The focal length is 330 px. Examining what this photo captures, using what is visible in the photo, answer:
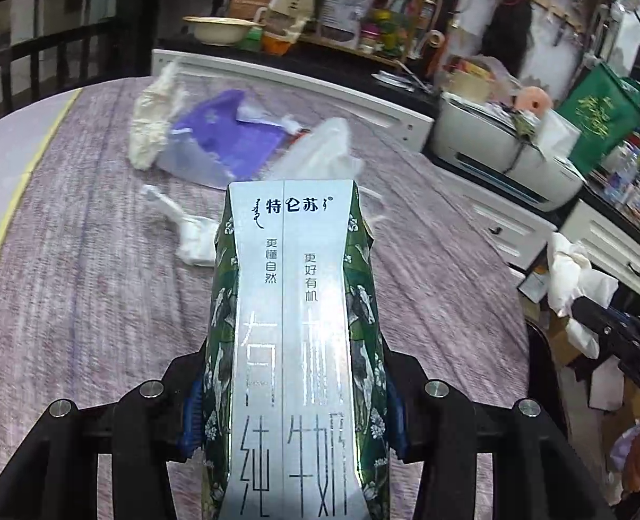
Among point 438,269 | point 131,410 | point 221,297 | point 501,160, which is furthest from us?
point 501,160

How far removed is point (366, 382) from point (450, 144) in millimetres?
730

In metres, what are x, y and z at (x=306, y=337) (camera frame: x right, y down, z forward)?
(-0.003, 0.020, 0.082)

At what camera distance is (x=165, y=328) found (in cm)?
18.2

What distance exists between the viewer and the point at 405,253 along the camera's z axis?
0.295 meters

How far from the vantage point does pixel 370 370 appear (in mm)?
80

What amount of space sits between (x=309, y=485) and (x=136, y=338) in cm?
15.3

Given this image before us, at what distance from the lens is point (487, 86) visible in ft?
2.097

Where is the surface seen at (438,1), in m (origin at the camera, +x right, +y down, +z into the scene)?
(0.374, -0.762, 0.698)

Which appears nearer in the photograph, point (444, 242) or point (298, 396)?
point (298, 396)

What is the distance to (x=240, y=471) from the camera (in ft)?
0.209

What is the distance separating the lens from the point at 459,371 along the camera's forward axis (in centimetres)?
21.4

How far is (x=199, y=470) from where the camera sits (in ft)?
0.429

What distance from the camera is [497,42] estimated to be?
2.447ft

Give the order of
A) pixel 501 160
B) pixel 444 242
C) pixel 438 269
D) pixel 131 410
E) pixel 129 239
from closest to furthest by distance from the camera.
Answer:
pixel 131 410
pixel 129 239
pixel 438 269
pixel 444 242
pixel 501 160

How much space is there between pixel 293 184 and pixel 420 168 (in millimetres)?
388

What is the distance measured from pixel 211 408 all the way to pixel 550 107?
118.6cm

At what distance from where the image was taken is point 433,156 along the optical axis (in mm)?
733

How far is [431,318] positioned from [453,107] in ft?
1.856

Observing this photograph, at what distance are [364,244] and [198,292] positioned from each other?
14.7 centimetres

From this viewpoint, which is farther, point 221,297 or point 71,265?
point 71,265

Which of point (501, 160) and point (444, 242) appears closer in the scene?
point (444, 242)

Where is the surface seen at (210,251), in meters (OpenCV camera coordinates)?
(-0.072, -0.005, 0.206)
